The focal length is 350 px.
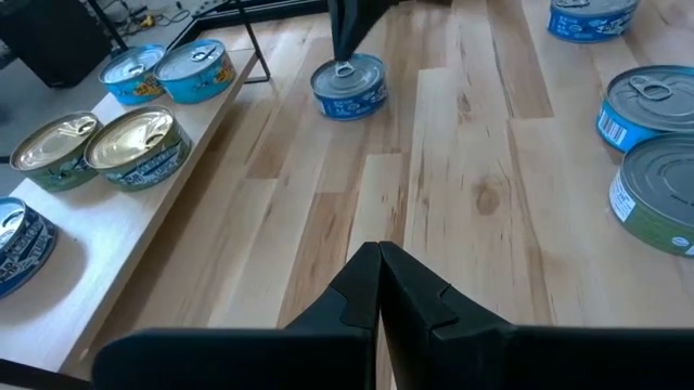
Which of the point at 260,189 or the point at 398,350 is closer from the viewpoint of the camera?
the point at 398,350

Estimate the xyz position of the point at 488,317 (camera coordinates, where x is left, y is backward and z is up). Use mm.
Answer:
(-25, -62, -21)

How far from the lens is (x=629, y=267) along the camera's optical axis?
229mm

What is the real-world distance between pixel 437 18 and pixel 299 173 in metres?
0.322

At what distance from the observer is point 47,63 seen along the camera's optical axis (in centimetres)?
280.9

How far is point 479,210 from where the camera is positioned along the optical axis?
0.924 feet

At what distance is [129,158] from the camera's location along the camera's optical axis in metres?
0.302

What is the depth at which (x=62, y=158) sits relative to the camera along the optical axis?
325 millimetres

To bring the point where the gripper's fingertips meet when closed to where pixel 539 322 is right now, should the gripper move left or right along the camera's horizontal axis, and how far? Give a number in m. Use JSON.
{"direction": "right", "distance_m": 0.110}

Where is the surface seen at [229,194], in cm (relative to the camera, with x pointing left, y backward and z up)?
(12.1, -35.6, 0.4)

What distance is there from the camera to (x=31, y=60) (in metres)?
2.804

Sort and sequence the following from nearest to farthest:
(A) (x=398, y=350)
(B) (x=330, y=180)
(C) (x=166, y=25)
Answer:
(A) (x=398, y=350) < (B) (x=330, y=180) < (C) (x=166, y=25)

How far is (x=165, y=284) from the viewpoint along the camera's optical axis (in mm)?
302

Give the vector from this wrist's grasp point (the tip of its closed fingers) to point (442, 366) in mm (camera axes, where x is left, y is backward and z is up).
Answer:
(-5, 55, -7)

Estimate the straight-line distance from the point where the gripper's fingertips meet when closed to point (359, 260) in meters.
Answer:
0.022

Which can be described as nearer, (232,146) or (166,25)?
(232,146)

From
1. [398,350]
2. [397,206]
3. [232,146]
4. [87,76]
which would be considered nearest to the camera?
[398,350]

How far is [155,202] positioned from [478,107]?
1.055ft

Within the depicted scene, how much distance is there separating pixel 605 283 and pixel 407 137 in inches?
8.04

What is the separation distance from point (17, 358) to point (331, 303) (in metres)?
0.288

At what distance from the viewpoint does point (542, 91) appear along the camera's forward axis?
354 millimetres

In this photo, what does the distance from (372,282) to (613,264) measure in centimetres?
23.3

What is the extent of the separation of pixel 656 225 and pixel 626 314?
61 millimetres

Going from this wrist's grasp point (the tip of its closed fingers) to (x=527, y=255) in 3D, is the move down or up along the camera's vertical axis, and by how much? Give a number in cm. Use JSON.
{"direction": "down", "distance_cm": 2.1}

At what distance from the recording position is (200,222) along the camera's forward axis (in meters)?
0.339

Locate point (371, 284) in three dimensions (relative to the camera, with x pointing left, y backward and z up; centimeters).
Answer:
(-0.5, -7.5, -1.8)

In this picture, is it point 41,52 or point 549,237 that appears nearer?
point 549,237
